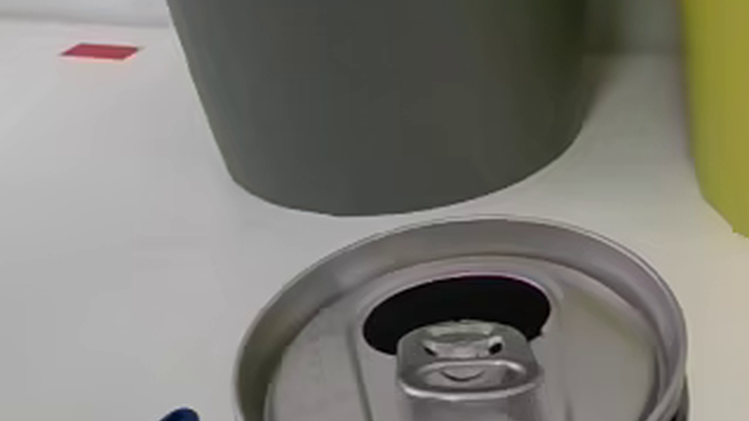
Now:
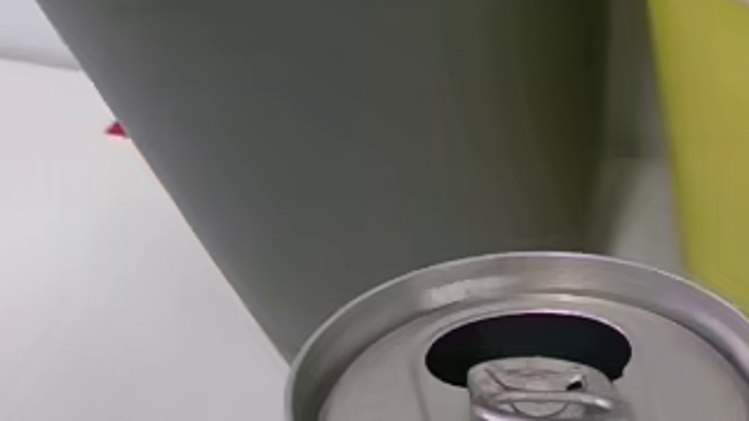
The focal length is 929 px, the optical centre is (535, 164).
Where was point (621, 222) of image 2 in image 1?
[599, 89]
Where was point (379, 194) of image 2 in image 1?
out of view
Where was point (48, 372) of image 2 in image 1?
out of view
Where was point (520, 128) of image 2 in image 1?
out of view
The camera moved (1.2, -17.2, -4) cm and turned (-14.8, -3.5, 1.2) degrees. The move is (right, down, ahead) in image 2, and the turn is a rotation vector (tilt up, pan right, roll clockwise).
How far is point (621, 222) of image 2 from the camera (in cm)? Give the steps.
In image 1: (599, 89)
Lens distortion: small
Corrected for the turn = (599, 89) rotated by (14.8, 3.5, -1.2) degrees = (658, -167)
Shift in y = -167 - 222 = -389 px
Pixels from centre = -167 - 164 = -331 px
Depth = (focal length · move down - pixels from centre · move ahead) / shift = (929 · (-17.2) - (-331) · (-4)) / (-389) = (-15978.8 - 1324) / (-389) = -17302.8 / (-389) = 44.5 cm
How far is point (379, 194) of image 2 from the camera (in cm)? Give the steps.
In image 1: out of view, so can't triangulate
Depth by eye ≈ 27.5 cm
